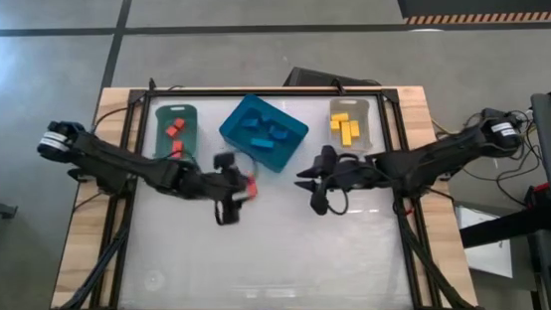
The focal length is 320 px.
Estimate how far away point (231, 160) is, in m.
0.827
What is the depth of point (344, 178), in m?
0.706
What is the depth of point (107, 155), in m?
0.670
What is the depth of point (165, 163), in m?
0.714
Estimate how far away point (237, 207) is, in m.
0.802
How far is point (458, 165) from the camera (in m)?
0.799
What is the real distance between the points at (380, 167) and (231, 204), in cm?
37.4
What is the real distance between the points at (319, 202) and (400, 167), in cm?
20.1
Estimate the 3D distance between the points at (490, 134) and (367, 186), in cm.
29.5
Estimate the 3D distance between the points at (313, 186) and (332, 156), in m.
0.104
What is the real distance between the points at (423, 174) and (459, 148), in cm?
21.6
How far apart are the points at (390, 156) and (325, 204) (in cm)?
19.2
